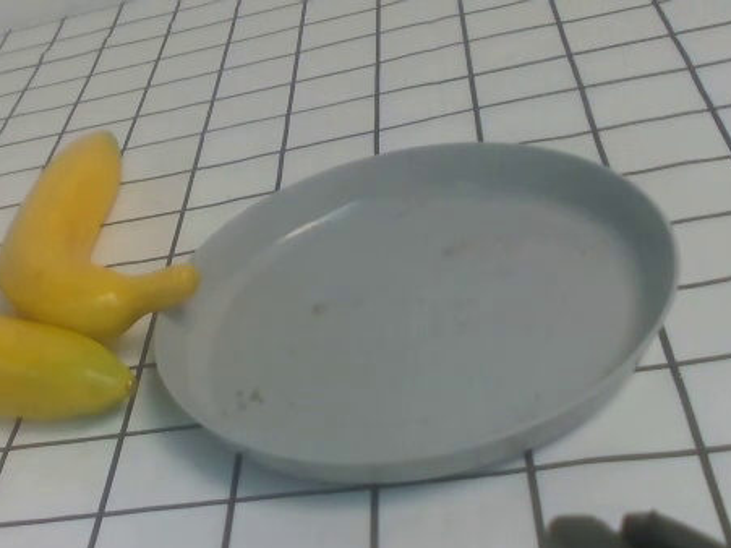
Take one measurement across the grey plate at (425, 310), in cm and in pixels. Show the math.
Physical size ≈ 18.6 cm
Opposite edges: (156, 362), (675, 267)
Apparent size = √((675 − 156)² + (362 − 267)²) = 528 px
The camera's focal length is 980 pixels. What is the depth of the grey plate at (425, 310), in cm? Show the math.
Distance = focal length × physical size ÷ apparent size = 980 × 18.6 ÷ 528 = 34.5 cm
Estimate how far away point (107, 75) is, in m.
0.647
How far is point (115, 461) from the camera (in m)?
0.369
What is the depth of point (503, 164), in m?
0.413
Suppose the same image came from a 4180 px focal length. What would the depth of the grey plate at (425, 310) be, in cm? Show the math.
Distance = focal length × physical size ÷ apparent size = 4180 × 18.6 ÷ 528 = 147.2 cm
